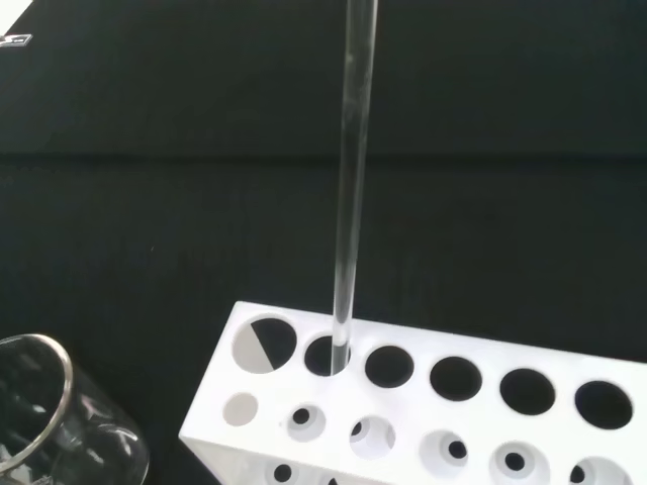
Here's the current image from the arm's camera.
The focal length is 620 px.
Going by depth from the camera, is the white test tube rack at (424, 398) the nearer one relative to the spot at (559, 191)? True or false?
True.
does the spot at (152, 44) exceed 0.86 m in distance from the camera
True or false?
False.
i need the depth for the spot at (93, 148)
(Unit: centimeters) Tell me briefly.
The depth of the spot at (93, 148) is 53.9 cm.
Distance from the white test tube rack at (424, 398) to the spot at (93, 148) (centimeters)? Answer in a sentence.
The vector from the spot at (93, 148) to the white test tube rack at (424, 398) has a length of 40.1 cm.
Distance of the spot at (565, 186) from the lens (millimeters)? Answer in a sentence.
In this image, the depth of the spot at (565, 186) is roughly 426 mm.
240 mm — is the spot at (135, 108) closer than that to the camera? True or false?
False.
